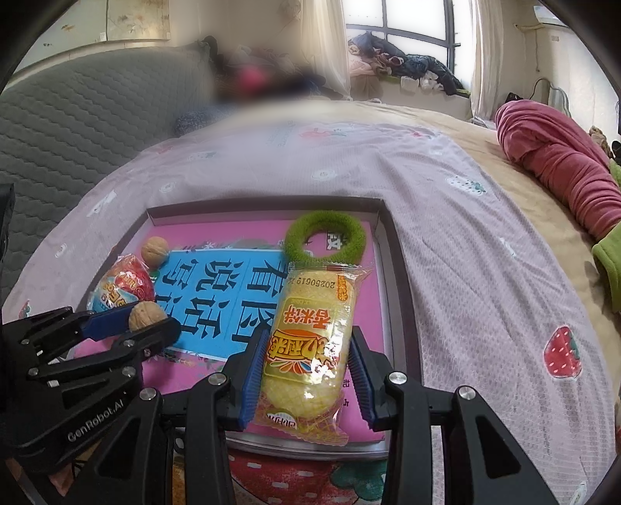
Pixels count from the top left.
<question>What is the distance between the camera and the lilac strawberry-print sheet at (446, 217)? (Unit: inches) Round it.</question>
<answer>10</answer>
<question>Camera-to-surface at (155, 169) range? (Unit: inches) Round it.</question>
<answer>17</answer>
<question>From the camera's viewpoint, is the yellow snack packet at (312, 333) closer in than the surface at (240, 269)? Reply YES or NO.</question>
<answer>YES.</answer>
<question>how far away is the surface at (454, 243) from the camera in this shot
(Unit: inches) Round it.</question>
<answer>9</answer>
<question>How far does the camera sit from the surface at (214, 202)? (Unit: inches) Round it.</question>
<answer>10</answer>
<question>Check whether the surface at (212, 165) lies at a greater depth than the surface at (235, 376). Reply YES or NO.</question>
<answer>YES.</answer>
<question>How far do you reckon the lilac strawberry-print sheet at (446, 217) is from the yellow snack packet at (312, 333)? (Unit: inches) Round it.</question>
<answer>10</answer>
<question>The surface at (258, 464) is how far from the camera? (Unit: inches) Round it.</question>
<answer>4</answer>
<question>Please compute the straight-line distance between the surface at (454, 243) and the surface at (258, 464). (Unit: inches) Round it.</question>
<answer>10</answer>
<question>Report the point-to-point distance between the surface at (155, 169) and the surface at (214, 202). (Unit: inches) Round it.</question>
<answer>14</answer>
